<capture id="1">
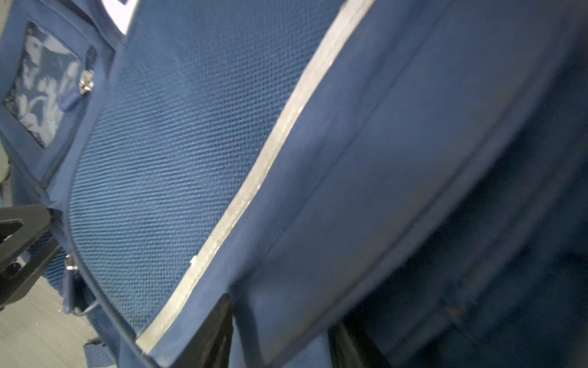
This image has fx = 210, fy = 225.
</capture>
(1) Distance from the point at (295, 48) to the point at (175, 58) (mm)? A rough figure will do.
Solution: around 56 millimeters
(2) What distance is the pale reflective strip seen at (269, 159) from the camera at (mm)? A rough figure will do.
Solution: around 85 millimeters
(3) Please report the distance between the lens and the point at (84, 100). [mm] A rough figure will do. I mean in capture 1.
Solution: around 132 millimeters
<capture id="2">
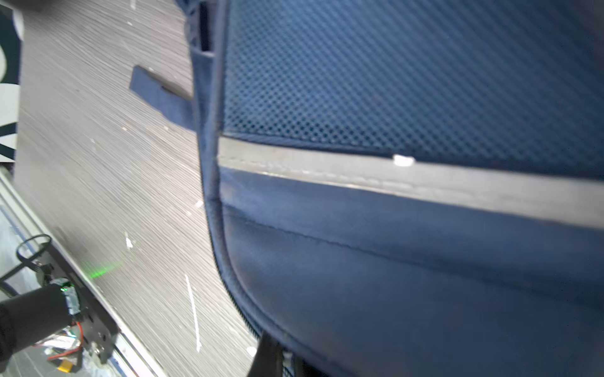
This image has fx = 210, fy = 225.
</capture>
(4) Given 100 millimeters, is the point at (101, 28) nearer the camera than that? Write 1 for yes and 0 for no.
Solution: 0
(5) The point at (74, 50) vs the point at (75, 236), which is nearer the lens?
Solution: the point at (74, 50)
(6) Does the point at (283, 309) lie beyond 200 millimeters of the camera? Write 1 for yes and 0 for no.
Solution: 0
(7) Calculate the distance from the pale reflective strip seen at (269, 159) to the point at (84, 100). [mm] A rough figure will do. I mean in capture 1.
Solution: around 138 millimeters
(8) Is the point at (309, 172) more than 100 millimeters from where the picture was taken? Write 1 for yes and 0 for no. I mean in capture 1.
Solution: 0
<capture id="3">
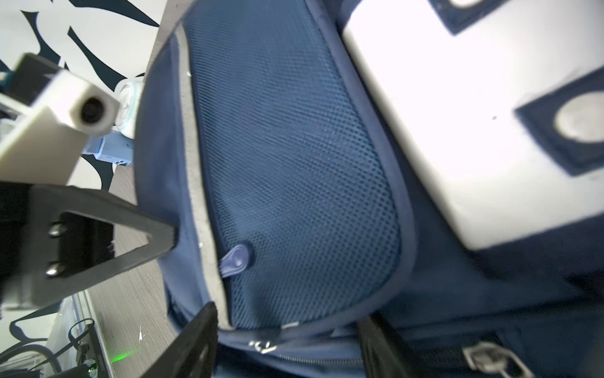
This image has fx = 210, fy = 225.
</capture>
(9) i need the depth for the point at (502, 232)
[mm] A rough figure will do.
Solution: around 71 millimeters
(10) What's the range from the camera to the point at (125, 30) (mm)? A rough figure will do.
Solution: around 462 millimeters
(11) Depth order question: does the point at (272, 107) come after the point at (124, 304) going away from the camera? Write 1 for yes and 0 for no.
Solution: 0
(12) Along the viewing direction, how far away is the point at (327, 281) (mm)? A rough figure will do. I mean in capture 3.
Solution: around 88 millimeters
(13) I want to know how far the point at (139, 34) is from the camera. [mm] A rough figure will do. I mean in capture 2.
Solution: around 217 millimeters
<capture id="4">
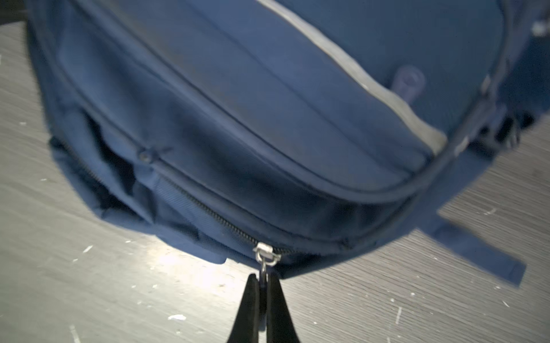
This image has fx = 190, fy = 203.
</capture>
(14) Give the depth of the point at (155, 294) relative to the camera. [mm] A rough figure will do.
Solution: around 199 millimeters
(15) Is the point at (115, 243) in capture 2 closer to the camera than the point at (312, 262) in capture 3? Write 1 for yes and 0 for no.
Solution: 0
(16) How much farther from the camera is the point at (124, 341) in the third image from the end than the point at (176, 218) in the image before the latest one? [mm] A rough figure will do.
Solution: 142 millimeters
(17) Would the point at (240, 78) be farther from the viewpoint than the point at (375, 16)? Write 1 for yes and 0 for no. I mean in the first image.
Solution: 1
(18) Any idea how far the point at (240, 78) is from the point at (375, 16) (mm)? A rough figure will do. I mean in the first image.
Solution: around 50 millimeters
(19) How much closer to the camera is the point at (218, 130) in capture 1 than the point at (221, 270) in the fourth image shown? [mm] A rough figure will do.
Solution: 108 millimeters
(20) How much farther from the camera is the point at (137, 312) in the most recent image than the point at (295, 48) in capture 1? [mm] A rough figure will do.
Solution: 127 millimeters
